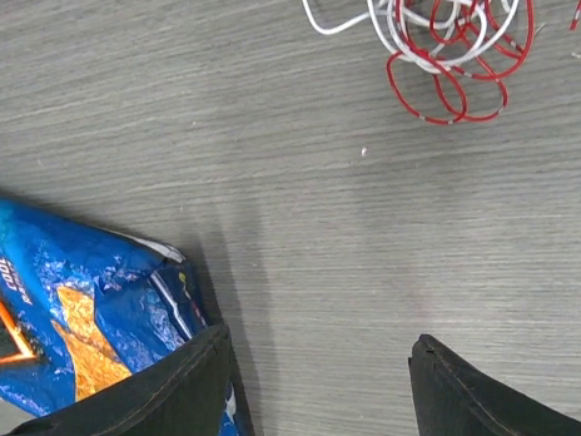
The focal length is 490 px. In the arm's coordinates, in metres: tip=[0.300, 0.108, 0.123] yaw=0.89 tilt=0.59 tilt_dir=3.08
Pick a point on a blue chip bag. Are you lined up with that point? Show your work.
Blue chip bag: pixel (48, 307)
Spot straight below the gripper: (401, 238)
Gap right in the image ≈ -0.218 m
Gap up in the image ≈ -0.065 m
Image right, in the arm's axes = (cos(yaw), sin(yaw)) = (cos(0.89), sin(0.89)) = (0.629, 0.777)
Image up, in the arm's axes = (-sin(yaw), cos(yaw)) = (-0.777, 0.629)
Move = gap right × image right + gap up × image up = -0.218 × (0.629, 0.777) + (-0.065) × (-0.777, 0.629) = (-0.087, -0.210) m
Goal = tip + move = (0.300, 0.108) + (-0.087, -0.210) = (0.213, -0.102) m
Distance to move = √((-0.087)² + (-0.210)²) = 0.227 m
Lined up (within 0.02 m)? 0.227 ≥ 0.02, so no
